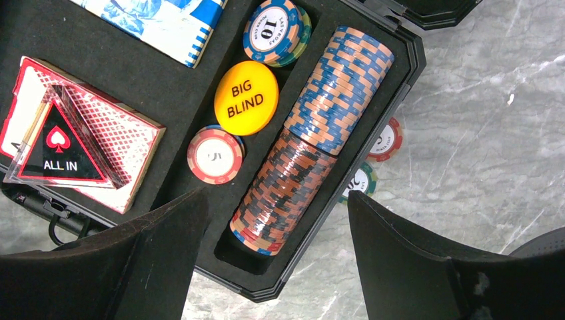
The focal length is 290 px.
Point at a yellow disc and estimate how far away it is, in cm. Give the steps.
Pixel: (246, 98)
Opposite edges: (246, 61), (246, 135)
Span in the image = 135 − 61 = 74 px
True span ≈ 4.8 cm
Distance = focal length × true span ÷ span in the image = 290 × 4.8 ÷ 74 = 18.8 cm
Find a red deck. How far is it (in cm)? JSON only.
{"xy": [136, 140], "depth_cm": 18.0}
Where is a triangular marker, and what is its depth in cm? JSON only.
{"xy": [59, 146], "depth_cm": 17.4}
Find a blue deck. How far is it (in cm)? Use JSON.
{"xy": [166, 20], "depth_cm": 16.2}
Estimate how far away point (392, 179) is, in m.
0.241
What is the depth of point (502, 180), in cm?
23.7
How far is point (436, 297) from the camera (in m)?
0.060
